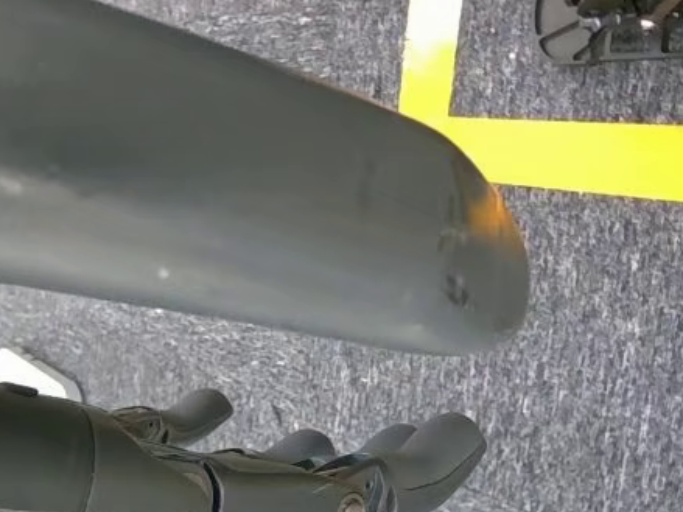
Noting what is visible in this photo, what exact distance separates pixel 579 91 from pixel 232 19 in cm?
45.1

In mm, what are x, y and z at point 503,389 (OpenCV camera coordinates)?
(152, 127, 642)

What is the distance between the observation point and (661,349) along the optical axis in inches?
21.87

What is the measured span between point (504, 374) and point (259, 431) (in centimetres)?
35.0

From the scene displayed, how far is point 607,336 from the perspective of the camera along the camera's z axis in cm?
58.1

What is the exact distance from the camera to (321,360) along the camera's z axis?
2.555 ft

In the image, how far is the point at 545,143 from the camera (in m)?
0.604

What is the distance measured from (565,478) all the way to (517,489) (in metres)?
0.050

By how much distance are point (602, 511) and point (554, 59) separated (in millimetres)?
392

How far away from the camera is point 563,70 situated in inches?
23.24

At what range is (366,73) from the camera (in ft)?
2.356

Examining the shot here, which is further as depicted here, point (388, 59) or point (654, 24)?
point (388, 59)

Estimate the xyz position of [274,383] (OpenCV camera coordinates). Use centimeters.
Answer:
(-8.4, 15.8, 82.4)

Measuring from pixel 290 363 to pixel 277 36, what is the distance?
0.389m

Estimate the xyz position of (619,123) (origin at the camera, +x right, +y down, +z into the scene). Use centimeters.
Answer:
(22.7, -10.8, 56.6)

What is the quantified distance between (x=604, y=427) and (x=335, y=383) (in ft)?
0.968

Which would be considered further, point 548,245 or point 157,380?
point 157,380

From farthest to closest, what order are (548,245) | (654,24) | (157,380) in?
(157,380), (548,245), (654,24)

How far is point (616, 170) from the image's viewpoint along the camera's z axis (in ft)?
1.867

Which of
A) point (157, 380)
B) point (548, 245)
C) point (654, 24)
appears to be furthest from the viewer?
point (157, 380)

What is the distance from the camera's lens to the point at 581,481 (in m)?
0.601

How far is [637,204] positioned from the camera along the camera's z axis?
56.0 centimetres
